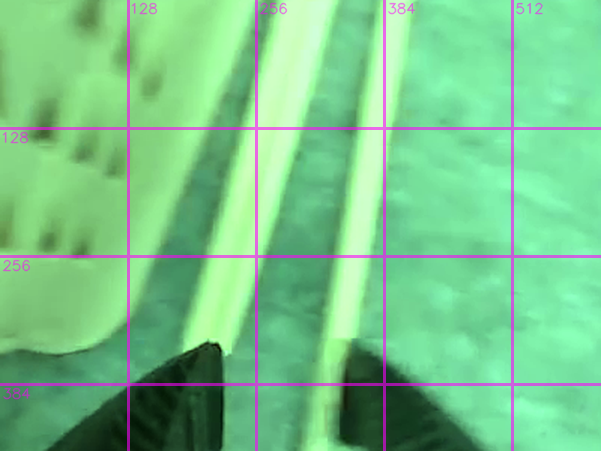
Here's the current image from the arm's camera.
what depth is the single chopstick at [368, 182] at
6.1 inches

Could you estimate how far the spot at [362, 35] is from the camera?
6.2 inches

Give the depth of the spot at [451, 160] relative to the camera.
6.0 inches

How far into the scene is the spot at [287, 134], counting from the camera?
6.1 inches

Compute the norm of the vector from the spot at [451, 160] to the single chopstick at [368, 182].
0.7 inches

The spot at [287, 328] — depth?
6.0 inches

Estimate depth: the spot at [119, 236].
5.8 inches

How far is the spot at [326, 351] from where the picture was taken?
5.9 inches

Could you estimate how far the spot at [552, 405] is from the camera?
5.8 inches

